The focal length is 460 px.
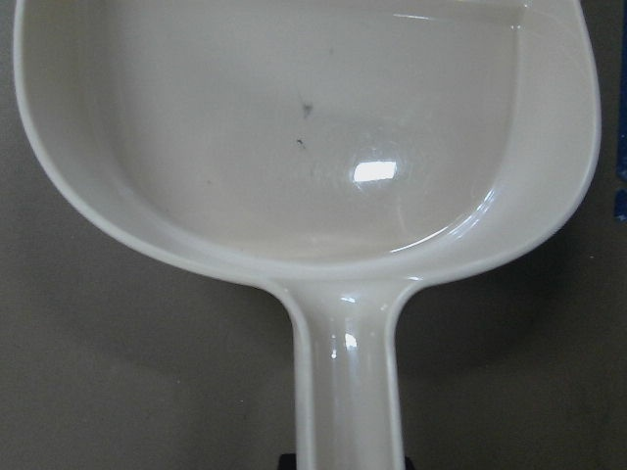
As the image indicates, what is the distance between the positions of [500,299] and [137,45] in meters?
0.212

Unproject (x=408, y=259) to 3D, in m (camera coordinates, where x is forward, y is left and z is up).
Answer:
(0.194, -0.040, -0.010)

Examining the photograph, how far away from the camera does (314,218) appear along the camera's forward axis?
20.8cm

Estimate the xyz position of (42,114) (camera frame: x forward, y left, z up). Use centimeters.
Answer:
(17.5, 10.5, 4.8)

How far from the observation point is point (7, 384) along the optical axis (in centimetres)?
19.8

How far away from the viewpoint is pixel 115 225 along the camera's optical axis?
6.44 inches

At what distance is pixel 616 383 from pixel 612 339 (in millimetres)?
22

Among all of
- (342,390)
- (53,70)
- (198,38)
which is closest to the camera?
(342,390)

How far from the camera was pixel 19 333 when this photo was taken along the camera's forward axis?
7.87 inches

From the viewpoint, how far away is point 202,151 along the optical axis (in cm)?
20.7

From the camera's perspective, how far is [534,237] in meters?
0.188

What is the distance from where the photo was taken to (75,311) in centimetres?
20.3

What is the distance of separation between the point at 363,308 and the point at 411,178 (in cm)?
9.2

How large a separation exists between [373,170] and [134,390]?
14.7cm

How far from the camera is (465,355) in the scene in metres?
0.223

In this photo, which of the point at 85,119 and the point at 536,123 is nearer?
the point at 85,119

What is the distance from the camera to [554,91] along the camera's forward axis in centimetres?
21.7

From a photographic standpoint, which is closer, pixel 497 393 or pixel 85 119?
pixel 85 119

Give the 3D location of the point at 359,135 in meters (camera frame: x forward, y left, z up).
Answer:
(0.216, -0.021, 0.049)

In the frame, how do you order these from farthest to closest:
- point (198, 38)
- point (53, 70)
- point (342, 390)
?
point (198, 38) → point (53, 70) → point (342, 390)

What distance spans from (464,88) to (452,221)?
68 millimetres

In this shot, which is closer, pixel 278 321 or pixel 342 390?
pixel 342 390
